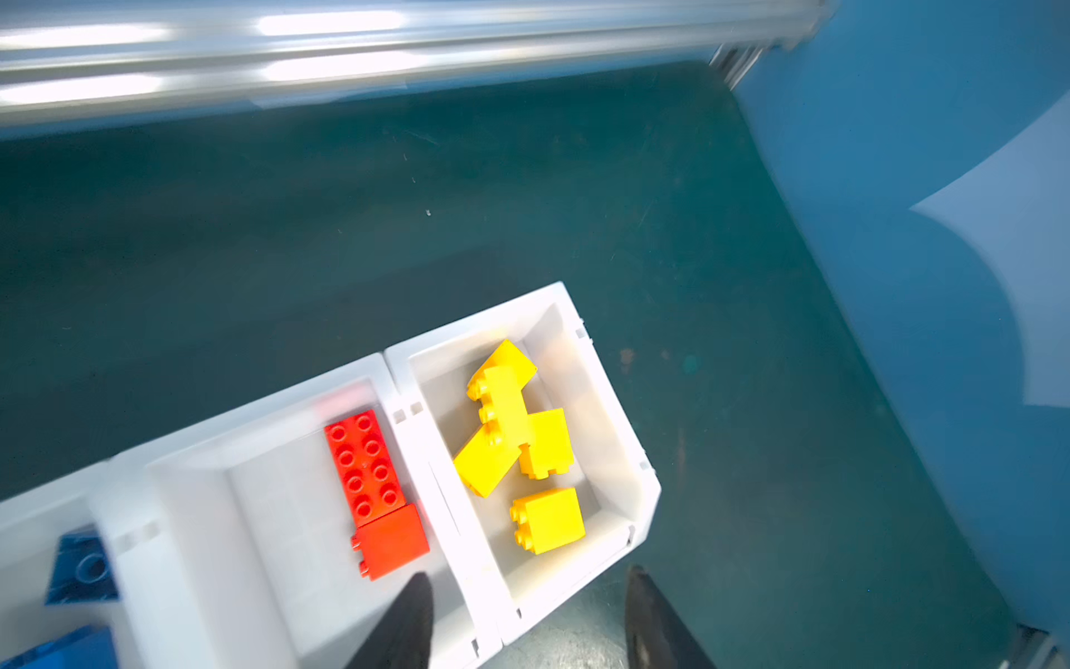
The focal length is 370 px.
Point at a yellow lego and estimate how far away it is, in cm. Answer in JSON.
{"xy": [548, 517], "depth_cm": 25.2}
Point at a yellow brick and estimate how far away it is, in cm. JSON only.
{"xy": [485, 461], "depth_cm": 24.6}
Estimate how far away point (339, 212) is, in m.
0.292
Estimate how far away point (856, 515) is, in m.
0.366
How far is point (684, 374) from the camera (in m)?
0.346
